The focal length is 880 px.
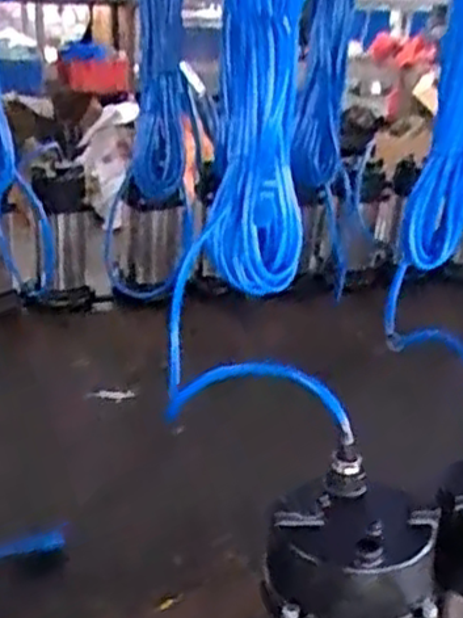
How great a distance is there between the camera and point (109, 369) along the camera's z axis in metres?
1.296

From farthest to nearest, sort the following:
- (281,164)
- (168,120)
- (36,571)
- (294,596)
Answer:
(168,120) > (36,571) > (281,164) > (294,596)

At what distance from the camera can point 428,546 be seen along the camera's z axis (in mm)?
573

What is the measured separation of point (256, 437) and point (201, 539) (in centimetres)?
14.5

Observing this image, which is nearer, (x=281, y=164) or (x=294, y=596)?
(x=294, y=596)

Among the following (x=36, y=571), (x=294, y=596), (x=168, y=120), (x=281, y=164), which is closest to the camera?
(x=294, y=596)

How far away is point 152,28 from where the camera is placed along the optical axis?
107.7 cm

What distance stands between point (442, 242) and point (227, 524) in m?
0.383

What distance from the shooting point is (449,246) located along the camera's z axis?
920mm

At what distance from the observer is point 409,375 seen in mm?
1224

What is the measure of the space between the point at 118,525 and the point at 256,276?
1.156ft

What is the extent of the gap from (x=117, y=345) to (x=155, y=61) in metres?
0.427

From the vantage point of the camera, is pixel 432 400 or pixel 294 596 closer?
pixel 294 596

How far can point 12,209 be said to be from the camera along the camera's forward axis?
133.7cm

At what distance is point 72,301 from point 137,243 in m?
0.144

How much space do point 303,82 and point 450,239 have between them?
285mm

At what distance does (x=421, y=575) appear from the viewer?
56.9 cm

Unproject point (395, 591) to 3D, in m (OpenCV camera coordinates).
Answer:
(0.108, 0.186, 0.562)

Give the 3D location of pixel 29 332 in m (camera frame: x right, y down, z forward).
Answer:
(-0.323, 0.040, 1.414)

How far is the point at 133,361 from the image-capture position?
1.284 meters

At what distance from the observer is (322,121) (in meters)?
1.139

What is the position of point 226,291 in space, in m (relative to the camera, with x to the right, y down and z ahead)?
(-0.009, -0.026, 1.516)
